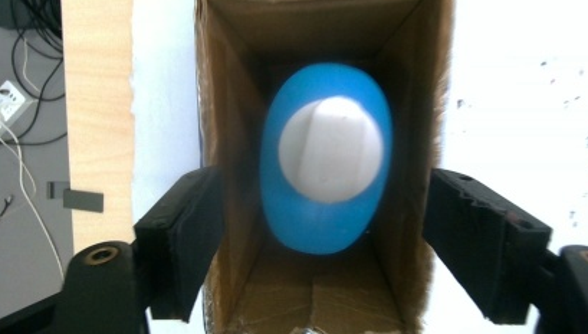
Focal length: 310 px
The surface at (463, 233) or the surface at (420, 22), which one's closer? -> the surface at (463, 233)
how far is it the surface at (463, 233) to the surface at (434, 149)
In centimetres, please. -> 5.4 cm
I want to know how far the surface at (434, 149) is from the camera. In centimetres, please. -> 12.7 cm
